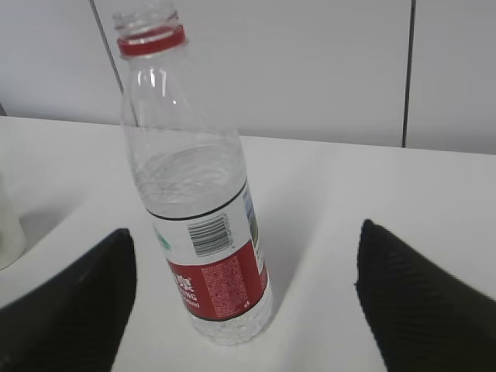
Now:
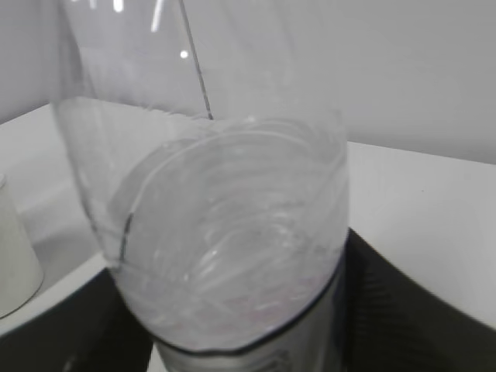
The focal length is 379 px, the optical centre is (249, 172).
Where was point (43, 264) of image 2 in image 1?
[24, 233]
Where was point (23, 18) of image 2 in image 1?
out of view
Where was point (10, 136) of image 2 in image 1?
out of view
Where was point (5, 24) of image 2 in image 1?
out of view
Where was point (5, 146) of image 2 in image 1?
out of view
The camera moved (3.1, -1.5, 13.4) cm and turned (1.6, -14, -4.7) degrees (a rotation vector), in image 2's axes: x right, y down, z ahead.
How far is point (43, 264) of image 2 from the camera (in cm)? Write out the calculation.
Match in image 1: (24, 233)
Lens distortion: small
Without the rotation = (24, 233) rotated by (-1.6, 14, 4.7) degrees = (131, 224)
Disparity in x = 131 − 43 = 88 px
Pixels from centre = 131 − 249 = -118 px
Depth = (focal length × move right − pixels from centre × move ahead) / disparity = (379 × 3.1 − (-118) × 13.4) / 88 = (1174.9 − (-1581.2)) / 88 = 2756.1 / 88 = 31.3 cm
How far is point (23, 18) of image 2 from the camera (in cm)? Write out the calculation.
Match in image 1: out of view, so can't triangulate
Depth ≈ 68.3 cm
